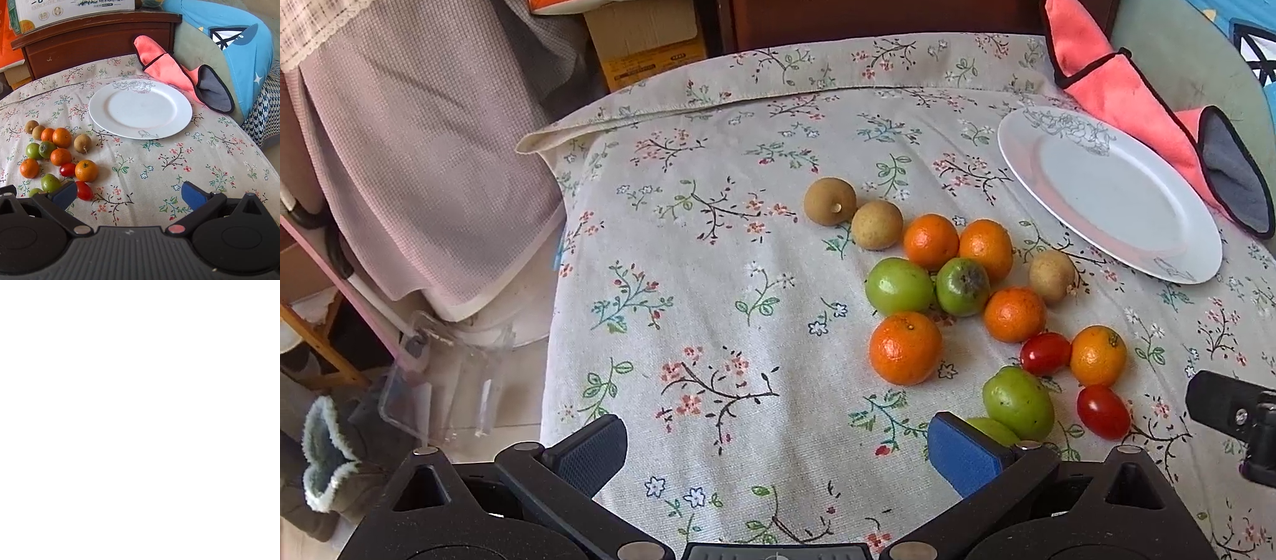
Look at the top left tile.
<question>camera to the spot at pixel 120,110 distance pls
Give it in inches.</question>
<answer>12.3in</answer>
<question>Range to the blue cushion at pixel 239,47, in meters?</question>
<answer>0.240m</answer>
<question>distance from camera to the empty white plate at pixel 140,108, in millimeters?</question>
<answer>318mm</answer>
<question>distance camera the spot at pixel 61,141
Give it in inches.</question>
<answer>9.2in</answer>
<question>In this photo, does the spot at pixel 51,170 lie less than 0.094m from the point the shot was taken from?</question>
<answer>no</answer>
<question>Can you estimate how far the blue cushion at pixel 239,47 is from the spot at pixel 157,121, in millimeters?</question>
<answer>238mm</answer>
